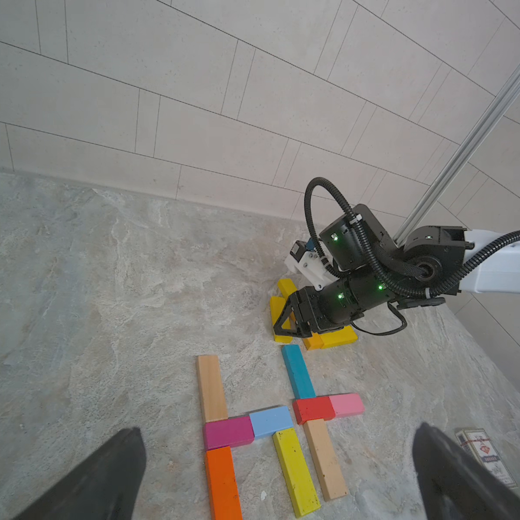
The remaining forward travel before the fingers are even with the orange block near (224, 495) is 112 mm.
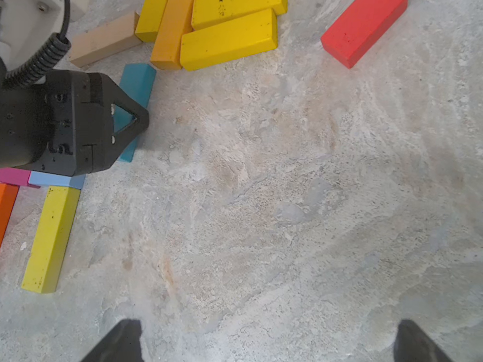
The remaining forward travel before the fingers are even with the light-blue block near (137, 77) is 245 mm.
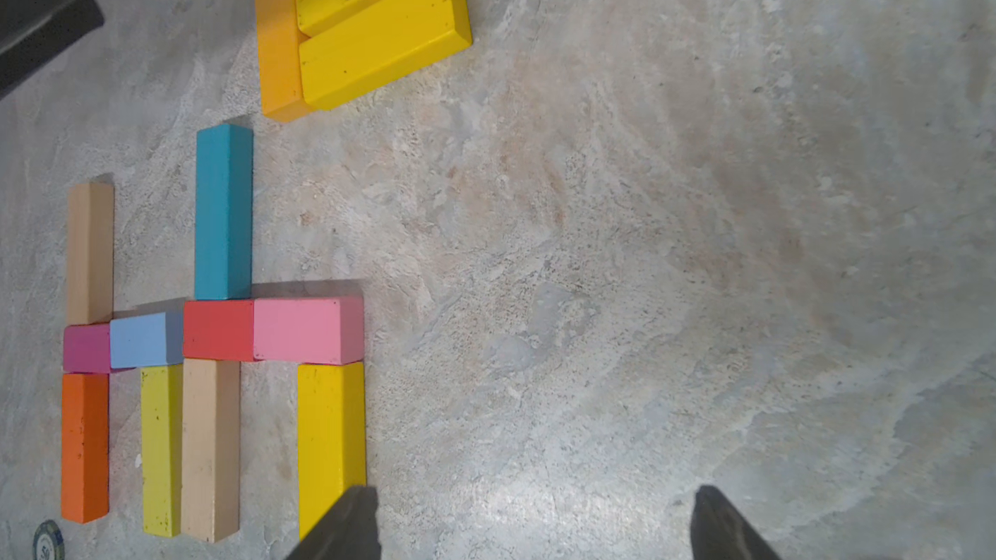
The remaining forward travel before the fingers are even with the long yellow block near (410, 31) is 162 mm.
